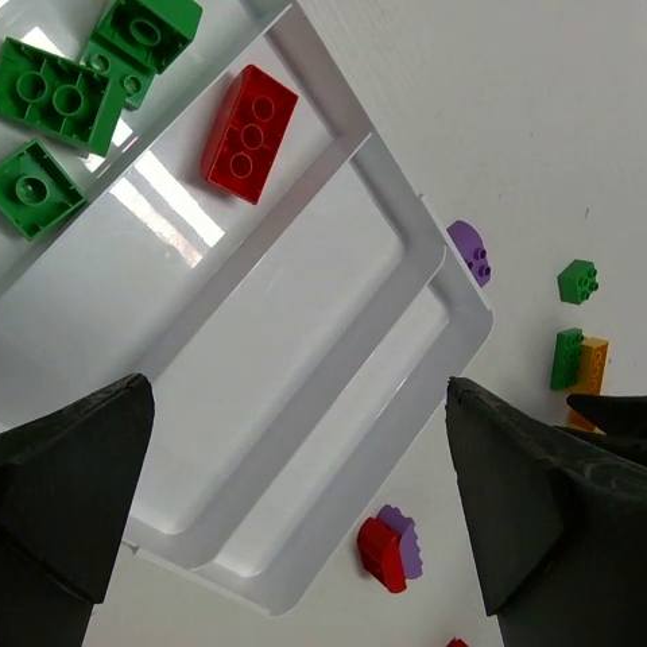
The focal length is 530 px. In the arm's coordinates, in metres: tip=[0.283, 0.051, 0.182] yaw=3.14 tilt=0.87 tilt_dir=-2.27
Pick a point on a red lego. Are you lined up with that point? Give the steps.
Red lego: at (252, 120)
Going straight down, the gripper lands at: (117, 295)
Gap right in the image ≈ 0.072 m
Gap up in the image ≈ 0.089 m
Image right, in the arm's axes = (cos(yaw), sin(yaw)) = (cos(3.14), sin(3.14)) = (-1.000, 0.002)
Image up, in the arm's axes = (-sin(yaw), cos(yaw)) = (-0.002, -1.000)
Move = gap right × image right + gap up × image up = 0.072 × (-1.000, 0.002) + 0.089 × (-0.002, -1.000) = (-0.072, -0.089) m
Goal = tip + move = (0.283, 0.051) + (-0.072, -0.089) = (0.211, -0.038) m
Length of the move = √((-0.072)² + (-0.089)²) = 0.114 m
Lined up (within 0.02 m)? 0.114 ≥ 0.02, so no
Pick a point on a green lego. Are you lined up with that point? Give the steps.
Green lego: at (27, 185)
Going straight down, the gripper lands at: (117, 295)
Gap right in the image ≈ -0.038 m
Gap up in the image ≈ 0.057 m
Image right, in the arm's axes = (cos(yaw), sin(yaw)) = (cos(3.14), sin(3.14)) = (-1.000, 0.002)
Image up, in the arm's axes = (-sin(yaw), cos(yaw)) = (-0.002, -1.000)
Move = gap right × image right + gap up × image up = -0.038 × (-1.000, 0.002) + 0.057 × (-0.002, -1.000) = (0.038, -0.057) m
Goal = tip + move = (0.283, 0.051) + (0.038, -0.057) = (0.321, -0.006) m
Length of the move = √(0.038² + (-0.057)²) = 0.069 m
Lined up (within 0.02 m)? 0.069 ≥ 0.02, so no
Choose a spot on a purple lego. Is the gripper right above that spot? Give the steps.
Purple lego: at (465, 236)
Going straight down, the gripper lands at: (117, 295)
Gap right in the image ≈ 0.260 m
Gap up in the image ≈ 0.018 m
Image right, in the arm's axes = (cos(yaw), sin(yaw)) = (cos(3.14), sin(3.14)) = (-1.000, 0.002)
Image up, in the arm's axes = (-sin(yaw), cos(yaw)) = (-0.002, -1.000)
Move = gap right × image right + gap up × image up = 0.260 × (-1.000, 0.002) + 0.018 × (-0.002, -1.000) = (-0.260, -0.017) m
Goal = tip + move = (0.283, 0.051) + (-0.260, -0.017) = (0.023, 0.034) m
Length of the move = √((-0.260)² + (-0.017)²) = 0.261 m
Lined up (within 0.02 m)? 0.261 ≥ 0.02, so no
